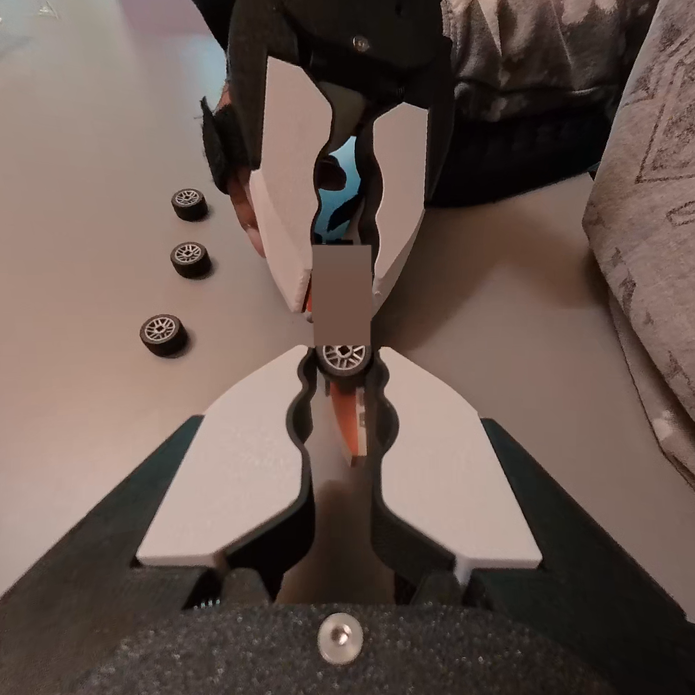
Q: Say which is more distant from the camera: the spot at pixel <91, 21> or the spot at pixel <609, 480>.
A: The spot at pixel <91, 21>
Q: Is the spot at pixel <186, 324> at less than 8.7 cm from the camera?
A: No
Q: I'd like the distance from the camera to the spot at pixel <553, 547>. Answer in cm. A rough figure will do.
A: 6 cm
